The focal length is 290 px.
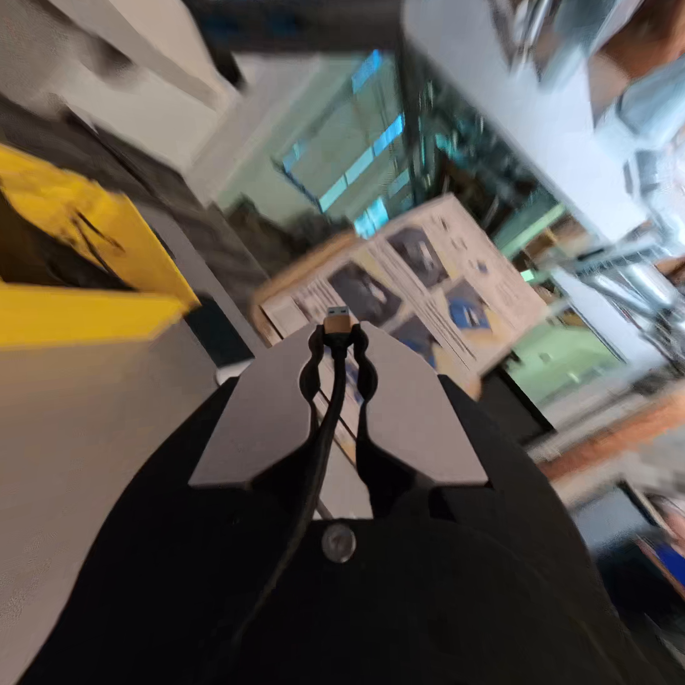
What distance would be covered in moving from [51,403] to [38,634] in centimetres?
18.7

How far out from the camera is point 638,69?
2088 mm

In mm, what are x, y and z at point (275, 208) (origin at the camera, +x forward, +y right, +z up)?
(4592, -1074, 2146)

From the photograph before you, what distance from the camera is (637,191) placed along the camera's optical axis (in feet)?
6.622

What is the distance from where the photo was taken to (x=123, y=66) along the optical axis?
0.122 metres

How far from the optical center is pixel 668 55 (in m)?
2.033

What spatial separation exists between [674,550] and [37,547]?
2646mm

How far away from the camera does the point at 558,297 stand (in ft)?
11.937

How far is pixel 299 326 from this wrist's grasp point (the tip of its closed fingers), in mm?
310

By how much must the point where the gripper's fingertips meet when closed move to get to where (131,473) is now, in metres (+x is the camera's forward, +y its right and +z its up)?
(0.161, -0.223, -0.146)

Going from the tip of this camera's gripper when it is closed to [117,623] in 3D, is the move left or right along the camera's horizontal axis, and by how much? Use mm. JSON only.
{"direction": "left", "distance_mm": 31}

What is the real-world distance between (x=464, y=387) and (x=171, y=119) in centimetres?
346.8

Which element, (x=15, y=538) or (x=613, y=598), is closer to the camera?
(x=15, y=538)

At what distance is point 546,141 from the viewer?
2259 mm

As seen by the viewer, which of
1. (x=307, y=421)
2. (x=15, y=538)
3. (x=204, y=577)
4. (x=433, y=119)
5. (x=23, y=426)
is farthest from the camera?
(x=433, y=119)

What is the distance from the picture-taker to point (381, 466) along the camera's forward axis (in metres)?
0.069

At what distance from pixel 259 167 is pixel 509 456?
384.1 centimetres

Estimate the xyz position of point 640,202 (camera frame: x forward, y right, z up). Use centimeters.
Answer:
(202.7, 210.5, 99.0)

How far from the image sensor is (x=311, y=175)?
15.073 ft

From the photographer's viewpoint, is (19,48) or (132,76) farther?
(132,76)

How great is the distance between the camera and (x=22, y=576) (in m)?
0.212

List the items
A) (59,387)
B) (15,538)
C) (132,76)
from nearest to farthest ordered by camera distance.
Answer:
(15,538) → (59,387) → (132,76)

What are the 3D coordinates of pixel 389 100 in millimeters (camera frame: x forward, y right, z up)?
(4324, 711, 3642)

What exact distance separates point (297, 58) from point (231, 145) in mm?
965

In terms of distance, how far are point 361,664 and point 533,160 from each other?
310.9cm

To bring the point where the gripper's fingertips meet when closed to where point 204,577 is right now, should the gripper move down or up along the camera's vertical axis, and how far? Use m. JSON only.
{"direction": "down", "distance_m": 0.045}

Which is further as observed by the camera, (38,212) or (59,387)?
(38,212)
